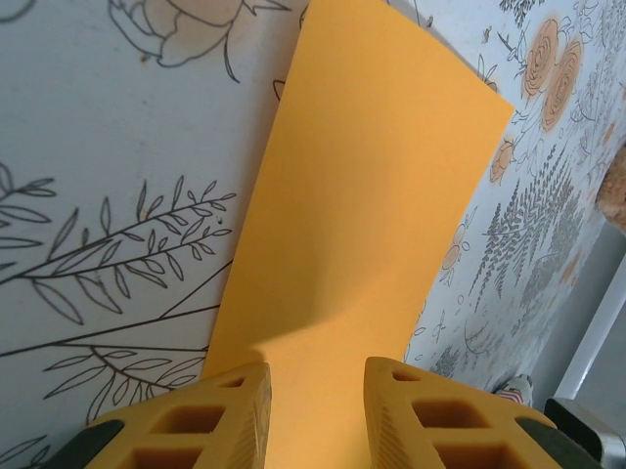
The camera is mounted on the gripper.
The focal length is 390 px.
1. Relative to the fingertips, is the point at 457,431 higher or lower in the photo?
Lower
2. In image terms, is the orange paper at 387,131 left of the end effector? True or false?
False
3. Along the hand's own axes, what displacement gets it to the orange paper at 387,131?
Right: 17 mm, then up: 55 mm, then forward: 24 mm
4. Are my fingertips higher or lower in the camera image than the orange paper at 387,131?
Lower
